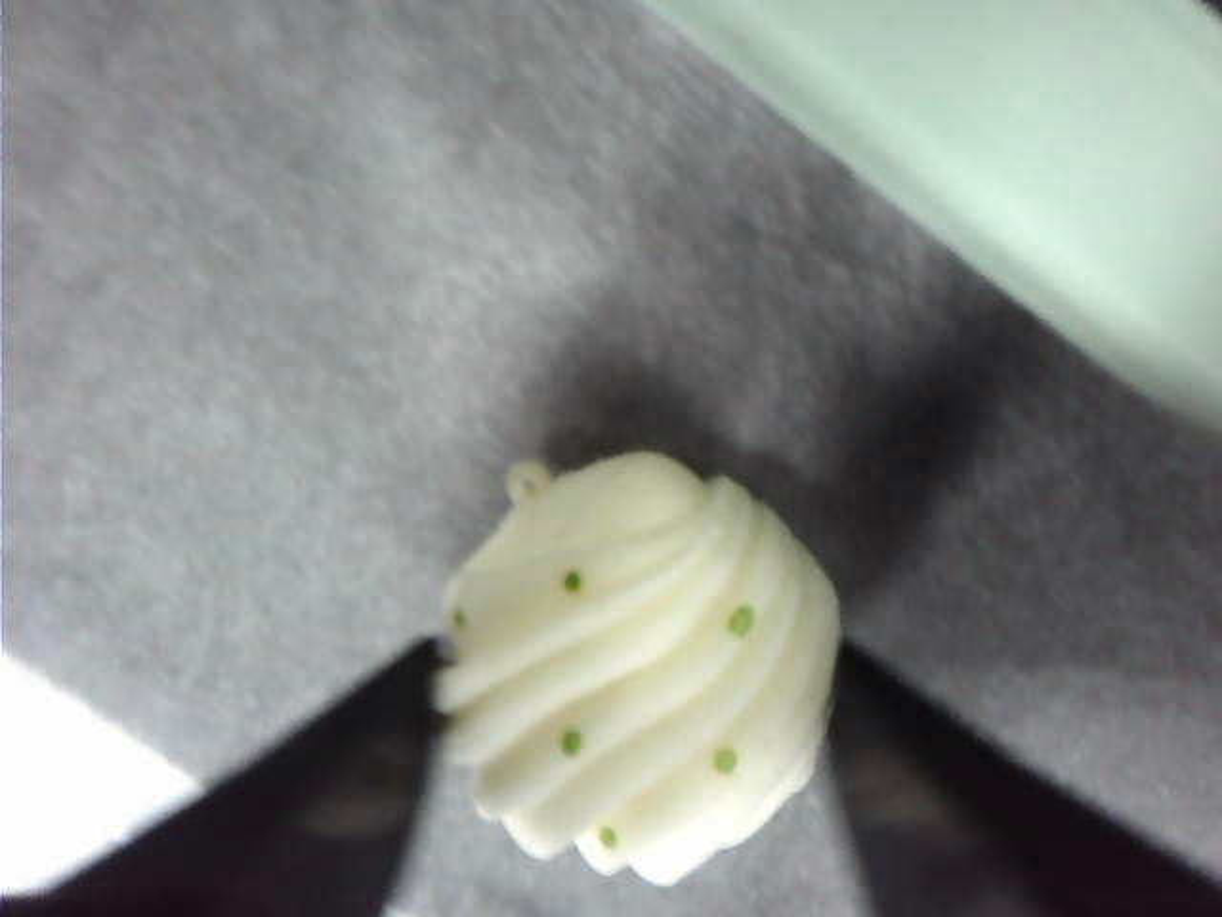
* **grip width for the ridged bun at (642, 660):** 48 millimetres
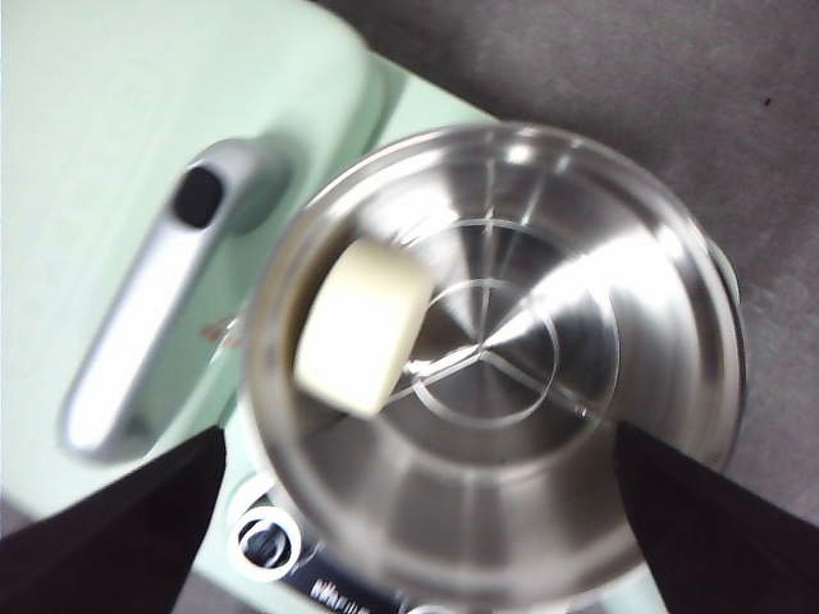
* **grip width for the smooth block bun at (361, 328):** 37 millimetres
